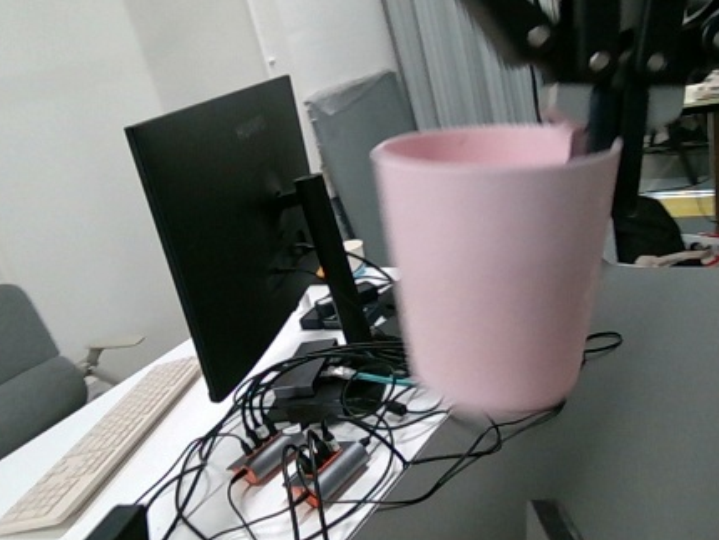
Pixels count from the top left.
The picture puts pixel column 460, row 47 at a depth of 233.8 cm.
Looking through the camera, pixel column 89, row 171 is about 237.2 cm away.
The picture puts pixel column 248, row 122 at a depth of 90.1 cm.
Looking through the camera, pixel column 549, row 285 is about 23.0 cm away.
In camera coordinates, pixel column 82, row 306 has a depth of 234.8 cm.
